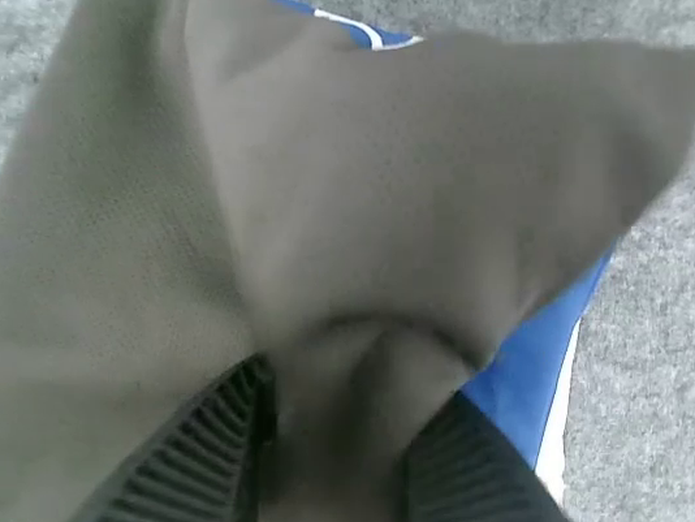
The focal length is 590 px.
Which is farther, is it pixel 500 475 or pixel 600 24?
pixel 600 24

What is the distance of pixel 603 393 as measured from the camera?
0.225 m

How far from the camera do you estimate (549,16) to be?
199mm

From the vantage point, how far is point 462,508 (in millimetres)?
85

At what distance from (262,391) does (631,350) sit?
0.544 feet

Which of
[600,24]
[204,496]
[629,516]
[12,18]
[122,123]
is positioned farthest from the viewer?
[629,516]

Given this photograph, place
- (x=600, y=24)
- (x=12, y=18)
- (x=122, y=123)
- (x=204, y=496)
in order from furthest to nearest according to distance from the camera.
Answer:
1. (x=600, y=24)
2. (x=12, y=18)
3. (x=122, y=123)
4. (x=204, y=496)

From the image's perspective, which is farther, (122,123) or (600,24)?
(600,24)

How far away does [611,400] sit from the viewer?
226mm

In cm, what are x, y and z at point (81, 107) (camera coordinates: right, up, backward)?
(-5.3, 3.1, -12.0)

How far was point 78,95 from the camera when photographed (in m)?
0.120

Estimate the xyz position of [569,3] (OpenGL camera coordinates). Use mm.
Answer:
(75, 87, -199)

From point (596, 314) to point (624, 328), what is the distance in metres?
0.013

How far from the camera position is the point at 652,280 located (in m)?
0.220

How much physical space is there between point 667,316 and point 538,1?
0.414 ft

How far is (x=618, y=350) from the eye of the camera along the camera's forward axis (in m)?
0.223

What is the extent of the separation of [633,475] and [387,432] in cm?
17.3

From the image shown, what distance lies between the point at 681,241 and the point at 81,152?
205 mm

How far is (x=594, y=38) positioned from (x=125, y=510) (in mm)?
200

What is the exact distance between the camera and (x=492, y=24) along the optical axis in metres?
0.197

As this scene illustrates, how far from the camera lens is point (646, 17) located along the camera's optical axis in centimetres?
20.3

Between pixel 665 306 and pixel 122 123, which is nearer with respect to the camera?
pixel 122 123

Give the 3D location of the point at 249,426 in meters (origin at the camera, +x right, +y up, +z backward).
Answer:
(-0.017, -0.029, -0.105)
